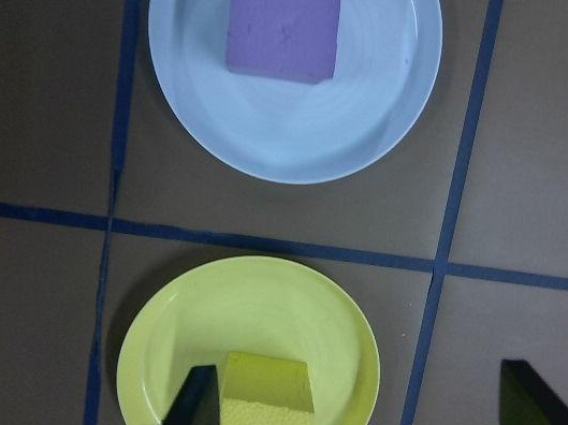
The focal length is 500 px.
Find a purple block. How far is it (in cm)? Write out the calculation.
Location: (286, 13)
Edge pixels: (230, 10), (338, 21)
Apparent span = sqrt((338 - 230)^2 + (21 - 10)^2) = 109 px
True span: about 6.4 cm
Depth = focal length * true span / apparent span = 500 * 6.4 / 109 = 29.4 cm
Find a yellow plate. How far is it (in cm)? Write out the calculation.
Location: (178, 338)
Edge pixels: (128, 333), (379, 368)
Apparent span = sqrt((379 - 128)^2 + (368 - 333)^2) = 253 px
True span: about 18.7 cm
Depth = focal length * true span / apparent span = 500 * 18.7 / 253 = 37.0 cm
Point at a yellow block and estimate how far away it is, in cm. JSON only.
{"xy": [265, 396], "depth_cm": 33.5}
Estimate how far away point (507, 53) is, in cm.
36.8
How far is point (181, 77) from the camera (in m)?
0.329
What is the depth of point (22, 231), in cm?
33.7
